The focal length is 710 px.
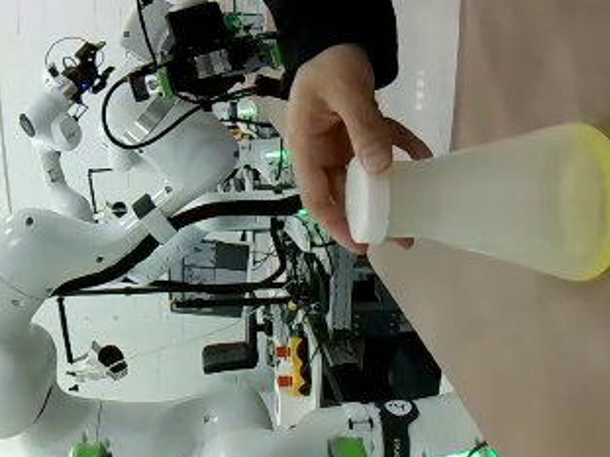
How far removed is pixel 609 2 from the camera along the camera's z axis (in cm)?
42.6

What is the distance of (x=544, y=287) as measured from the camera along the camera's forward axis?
1.772 feet

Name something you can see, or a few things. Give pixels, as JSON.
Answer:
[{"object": "flask", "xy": [501, 204]}]

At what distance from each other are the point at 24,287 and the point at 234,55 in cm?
42.2

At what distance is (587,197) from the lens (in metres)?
0.43

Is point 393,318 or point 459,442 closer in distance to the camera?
point 459,442

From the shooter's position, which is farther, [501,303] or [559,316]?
[501,303]

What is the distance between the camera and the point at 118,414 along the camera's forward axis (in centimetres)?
88.4

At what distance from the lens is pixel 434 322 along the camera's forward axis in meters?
0.79

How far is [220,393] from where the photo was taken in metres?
0.98

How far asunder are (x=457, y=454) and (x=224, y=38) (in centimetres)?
62.1

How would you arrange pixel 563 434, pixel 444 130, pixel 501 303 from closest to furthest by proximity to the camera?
pixel 563 434 → pixel 501 303 → pixel 444 130

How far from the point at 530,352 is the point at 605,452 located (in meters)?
0.13

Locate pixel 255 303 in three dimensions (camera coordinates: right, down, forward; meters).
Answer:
(-0.182, 0.279, 2.656)

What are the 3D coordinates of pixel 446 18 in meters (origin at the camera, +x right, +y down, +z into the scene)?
(0.142, -0.206, 0.674)

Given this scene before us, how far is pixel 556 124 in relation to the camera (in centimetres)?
50.9

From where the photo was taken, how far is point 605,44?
1.438ft

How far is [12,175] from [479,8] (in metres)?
3.89
